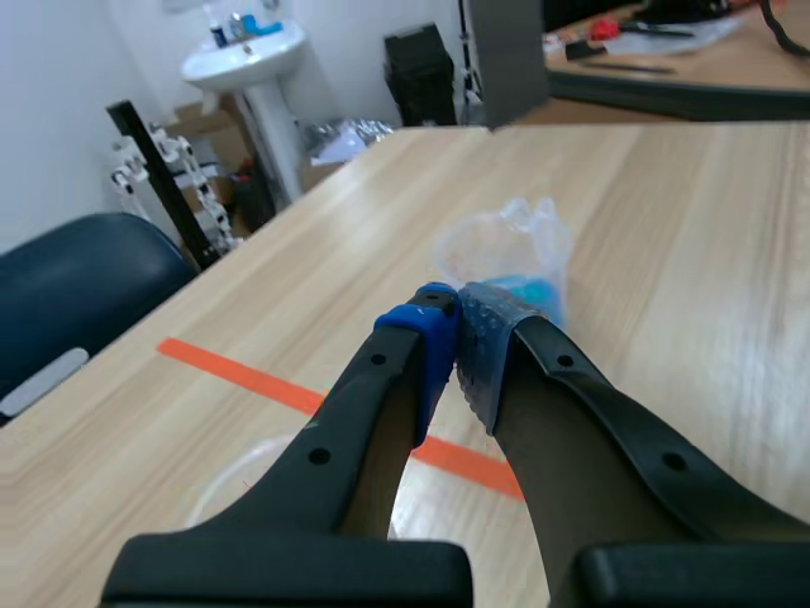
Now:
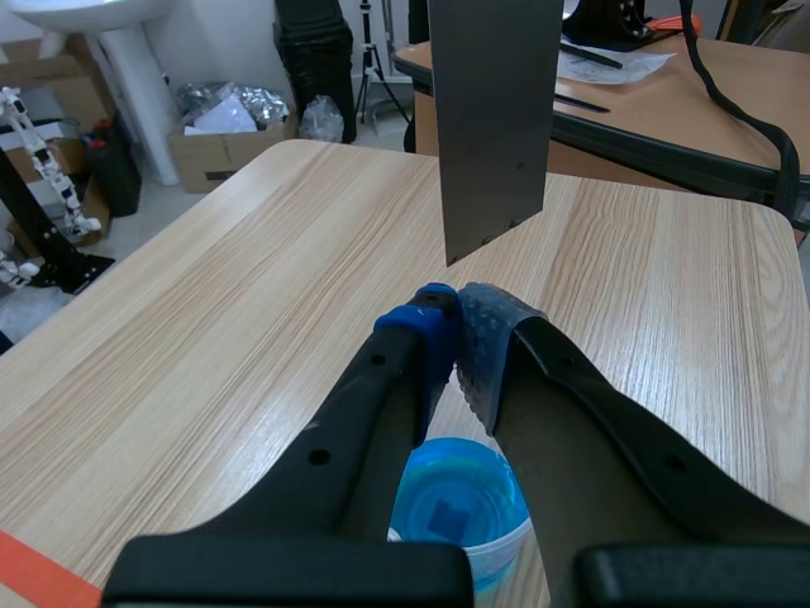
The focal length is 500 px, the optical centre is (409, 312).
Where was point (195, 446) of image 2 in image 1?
[332, 308]
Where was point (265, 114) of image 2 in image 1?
[377, 141]
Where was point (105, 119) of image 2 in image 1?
[248, 159]
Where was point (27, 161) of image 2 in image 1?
[193, 194]
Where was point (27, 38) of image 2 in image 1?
[192, 102]
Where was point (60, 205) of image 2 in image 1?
[215, 230]
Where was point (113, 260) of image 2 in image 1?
hidden
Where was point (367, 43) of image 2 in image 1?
[467, 69]
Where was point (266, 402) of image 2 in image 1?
[380, 283]
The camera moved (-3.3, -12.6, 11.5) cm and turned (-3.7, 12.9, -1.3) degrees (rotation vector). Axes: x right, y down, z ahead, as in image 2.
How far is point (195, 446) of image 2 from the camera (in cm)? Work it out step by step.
In image 1: (332, 308)
Lens distortion: small
With the camera's turn undone = (332, 308) rotated by (3.7, -12.9, 1.3) degrees = (211, 271)
Disparity in y = 271 - 446 = -175 px
Pixels from centre = 271 - 312 = -41 px
Depth = (focal length * move down - pixels from centre * move ahead) / disparity = (500 * (-12.6) - (-41) * 11.5) / (-175) = (-6300 - (-471.5)) / (-175) = -5828.5 / (-175) = 33.3 cm
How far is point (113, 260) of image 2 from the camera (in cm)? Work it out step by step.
In image 1: hidden, so can't triangulate
Depth by eye: about 181.7 cm
